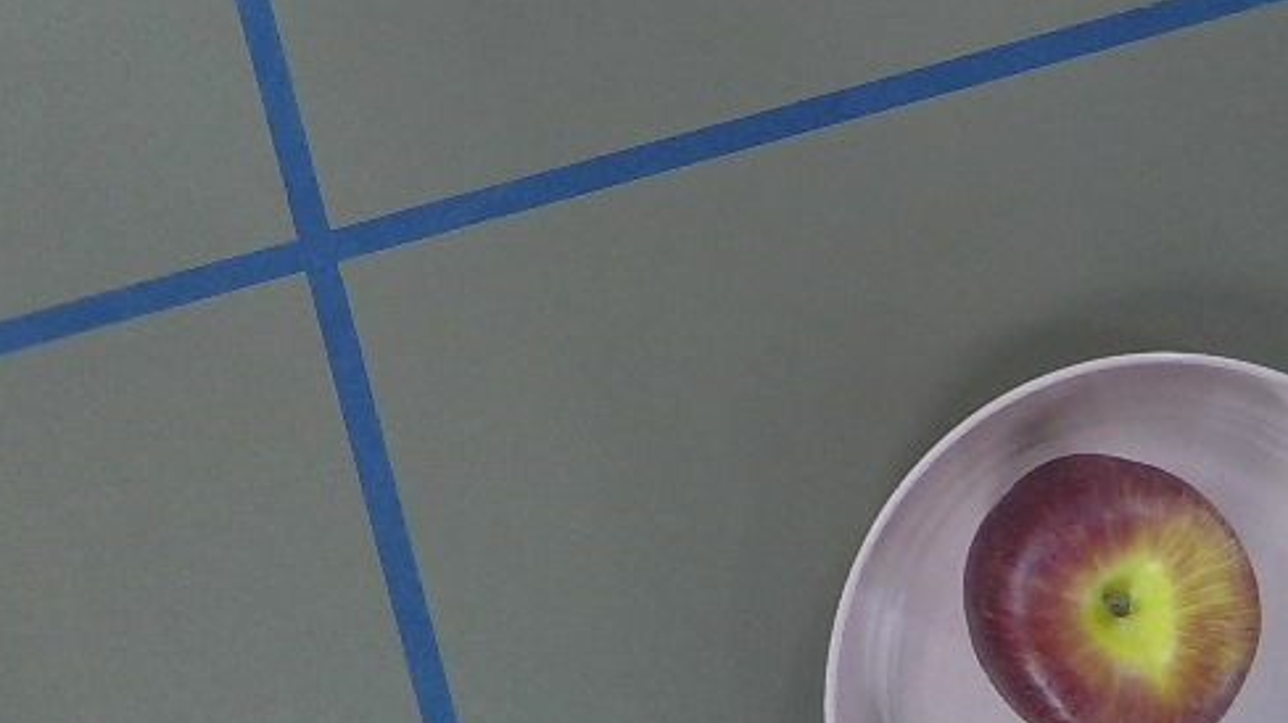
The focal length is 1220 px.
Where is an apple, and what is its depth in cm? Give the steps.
Pixel: (1115, 616)
Edges: (1017, 713), (1208, 498)
Apparent size = √((1208 − 1017)² + (713 − 498)²) = 288 px
Physical size ≈ 7.4 cm
Distance = focal length × physical size / apparent size = 1220 × 7.4 / 288 = 31.3 cm
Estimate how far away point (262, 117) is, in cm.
38.1
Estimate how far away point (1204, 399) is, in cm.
36.7
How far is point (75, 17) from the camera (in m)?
0.38
